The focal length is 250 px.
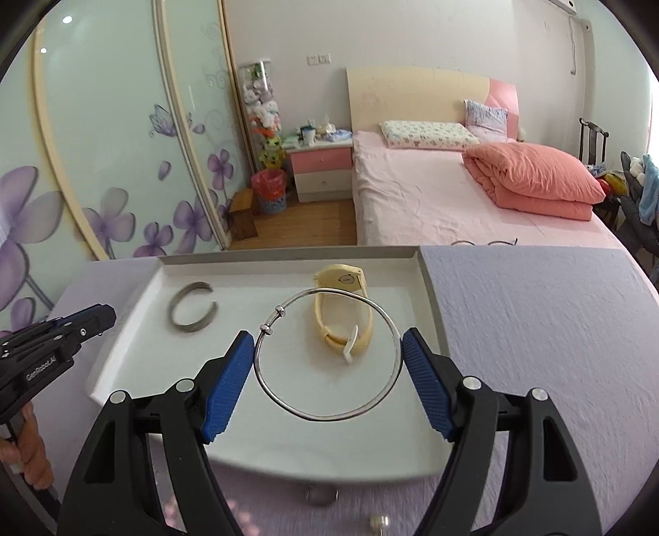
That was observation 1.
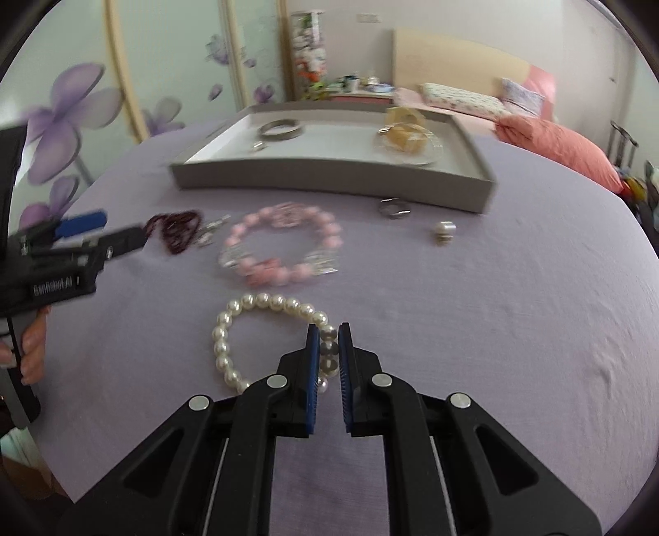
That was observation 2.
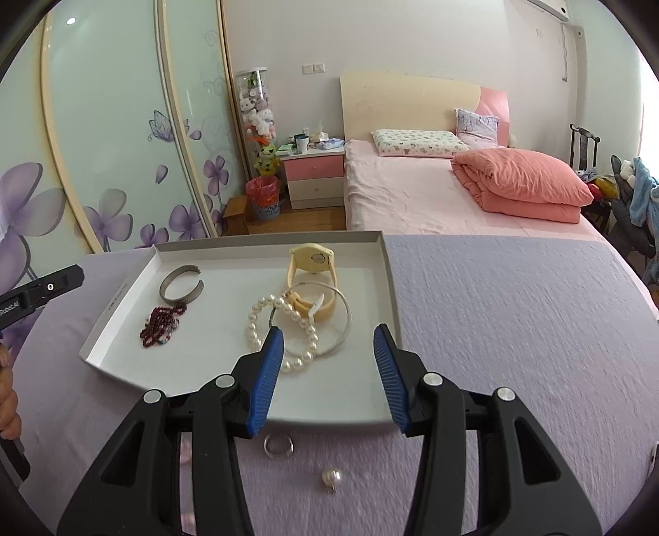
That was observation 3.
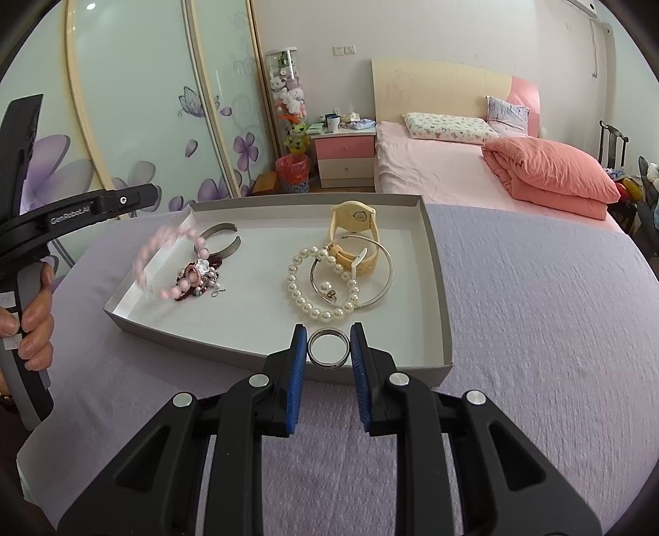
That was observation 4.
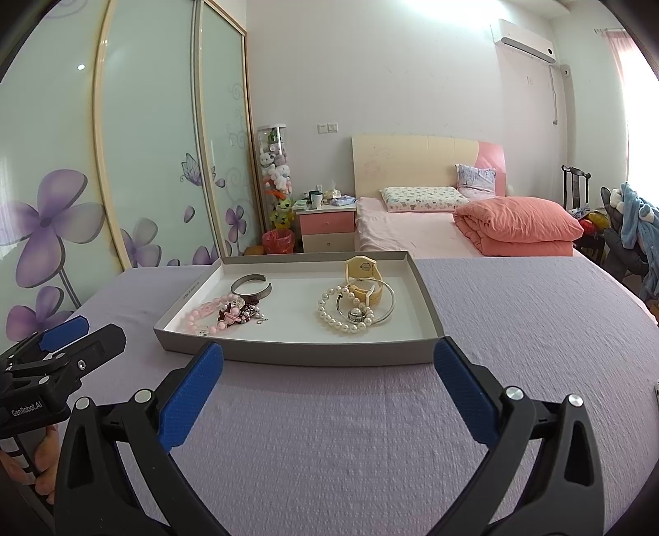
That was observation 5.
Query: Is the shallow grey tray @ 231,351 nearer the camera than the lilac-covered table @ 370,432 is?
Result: No.
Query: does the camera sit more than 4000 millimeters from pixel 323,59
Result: No.
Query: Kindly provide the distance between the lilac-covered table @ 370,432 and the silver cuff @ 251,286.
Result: About 292 millimeters.
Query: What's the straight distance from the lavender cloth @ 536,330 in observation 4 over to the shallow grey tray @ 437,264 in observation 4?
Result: About 116 millimeters.
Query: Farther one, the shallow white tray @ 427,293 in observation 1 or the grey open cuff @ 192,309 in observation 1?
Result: The grey open cuff.
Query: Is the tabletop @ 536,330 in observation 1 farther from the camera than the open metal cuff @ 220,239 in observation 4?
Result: No.
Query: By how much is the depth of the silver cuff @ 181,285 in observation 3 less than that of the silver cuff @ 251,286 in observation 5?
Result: 105 millimeters.
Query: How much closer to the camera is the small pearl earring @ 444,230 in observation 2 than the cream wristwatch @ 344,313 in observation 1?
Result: 36 millimeters.
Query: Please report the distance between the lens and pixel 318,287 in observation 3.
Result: About 235 millimeters.
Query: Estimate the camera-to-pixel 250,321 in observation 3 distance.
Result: About 228 millimeters.
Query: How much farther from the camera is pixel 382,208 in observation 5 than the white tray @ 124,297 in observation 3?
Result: 1622 millimeters.
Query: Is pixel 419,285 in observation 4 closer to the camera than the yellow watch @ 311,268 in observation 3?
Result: Yes.
